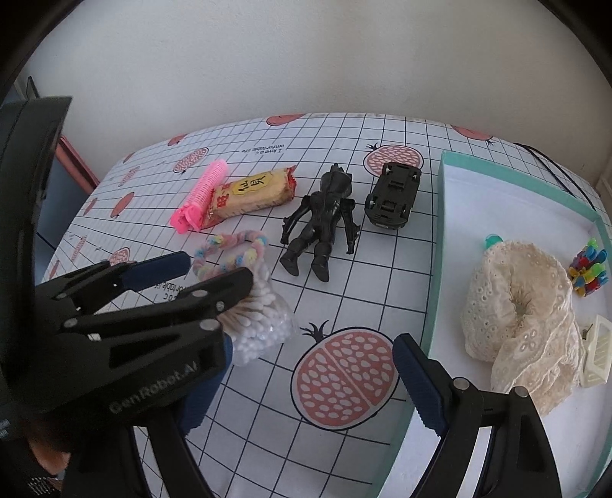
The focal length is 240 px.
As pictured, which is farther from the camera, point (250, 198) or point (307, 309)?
point (250, 198)

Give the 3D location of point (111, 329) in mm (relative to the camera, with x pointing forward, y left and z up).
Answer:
(61, 72, -22)

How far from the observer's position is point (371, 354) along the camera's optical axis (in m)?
0.137

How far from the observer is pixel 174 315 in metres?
0.079

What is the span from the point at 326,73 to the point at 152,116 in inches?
21.65

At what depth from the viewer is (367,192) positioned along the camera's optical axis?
0.205 m

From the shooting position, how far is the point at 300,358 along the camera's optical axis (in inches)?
5.74

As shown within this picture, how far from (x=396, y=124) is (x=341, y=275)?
24.0cm

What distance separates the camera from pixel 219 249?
20.1 centimetres

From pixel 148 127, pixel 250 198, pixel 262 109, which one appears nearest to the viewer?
pixel 250 198

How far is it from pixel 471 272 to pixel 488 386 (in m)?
0.082

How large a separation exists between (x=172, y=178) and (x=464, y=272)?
41.5cm

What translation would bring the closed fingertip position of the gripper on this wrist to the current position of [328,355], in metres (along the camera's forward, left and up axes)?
(0.014, -0.011, -0.018)

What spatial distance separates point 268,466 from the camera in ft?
0.364

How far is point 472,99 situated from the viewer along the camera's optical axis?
23.9cm

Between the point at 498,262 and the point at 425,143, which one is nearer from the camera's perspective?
the point at 498,262

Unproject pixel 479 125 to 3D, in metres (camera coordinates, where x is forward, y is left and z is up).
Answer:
(0.271, -0.295, 0.250)

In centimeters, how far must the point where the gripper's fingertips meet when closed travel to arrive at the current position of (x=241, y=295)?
4.5

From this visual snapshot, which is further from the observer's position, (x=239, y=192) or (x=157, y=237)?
(x=157, y=237)

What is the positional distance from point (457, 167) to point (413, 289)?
0.441 feet

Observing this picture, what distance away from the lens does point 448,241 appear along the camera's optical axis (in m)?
0.158

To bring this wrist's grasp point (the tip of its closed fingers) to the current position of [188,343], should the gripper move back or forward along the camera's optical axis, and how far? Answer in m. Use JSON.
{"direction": "back", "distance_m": 0.066}

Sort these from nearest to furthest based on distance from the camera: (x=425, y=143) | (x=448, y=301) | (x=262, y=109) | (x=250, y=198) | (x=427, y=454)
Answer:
1. (x=427, y=454)
2. (x=448, y=301)
3. (x=250, y=198)
4. (x=425, y=143)
5. (x=262, y=109)

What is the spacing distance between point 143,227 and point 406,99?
0.466m

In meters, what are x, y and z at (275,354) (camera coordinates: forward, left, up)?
(0.150, 0.022, -0.057)

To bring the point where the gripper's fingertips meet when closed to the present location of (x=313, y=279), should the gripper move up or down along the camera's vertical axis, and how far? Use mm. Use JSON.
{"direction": "up", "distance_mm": 29}

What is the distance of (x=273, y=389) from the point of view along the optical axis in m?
0.138
